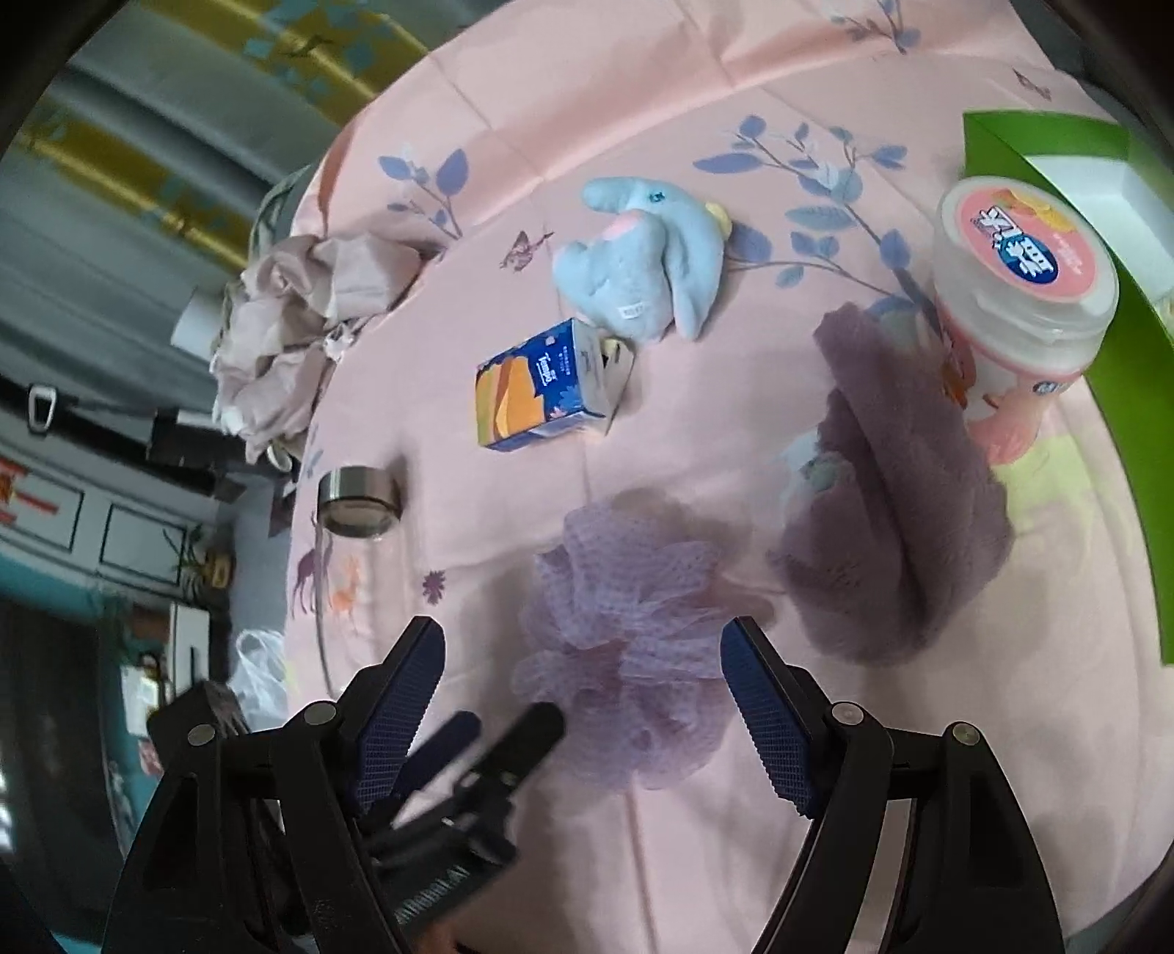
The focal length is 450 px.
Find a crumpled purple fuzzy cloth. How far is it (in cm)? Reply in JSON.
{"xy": [894, 529], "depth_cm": 13.2}
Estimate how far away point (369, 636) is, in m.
0.318
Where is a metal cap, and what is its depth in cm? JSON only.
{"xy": [360, 503], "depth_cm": 30.3}
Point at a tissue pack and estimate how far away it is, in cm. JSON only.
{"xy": [547, 388], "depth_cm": 21.7}
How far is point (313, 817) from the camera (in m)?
0.045
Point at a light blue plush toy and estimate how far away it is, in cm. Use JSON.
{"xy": [646, 257], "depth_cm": 18.6}
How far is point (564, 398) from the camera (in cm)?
21.0
